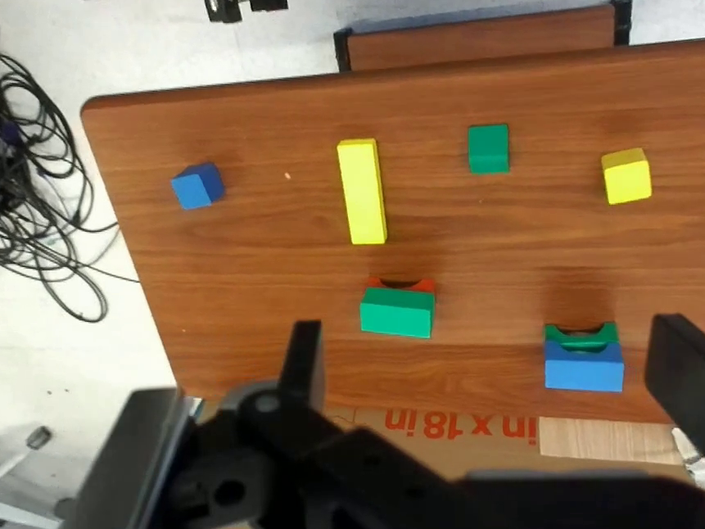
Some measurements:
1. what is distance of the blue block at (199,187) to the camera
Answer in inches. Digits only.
20.4
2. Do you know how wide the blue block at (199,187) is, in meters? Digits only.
0.040
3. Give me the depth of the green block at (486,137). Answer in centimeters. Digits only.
46.0
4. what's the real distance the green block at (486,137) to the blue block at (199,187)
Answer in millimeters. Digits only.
247
